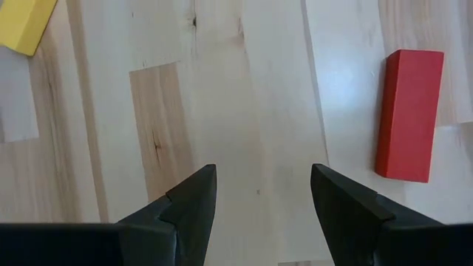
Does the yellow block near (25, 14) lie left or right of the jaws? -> left
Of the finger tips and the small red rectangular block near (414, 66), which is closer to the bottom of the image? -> the finger tips
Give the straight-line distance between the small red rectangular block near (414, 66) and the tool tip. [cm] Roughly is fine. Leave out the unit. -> 11
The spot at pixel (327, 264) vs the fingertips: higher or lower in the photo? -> lower
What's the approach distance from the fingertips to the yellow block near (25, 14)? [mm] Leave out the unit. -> 97
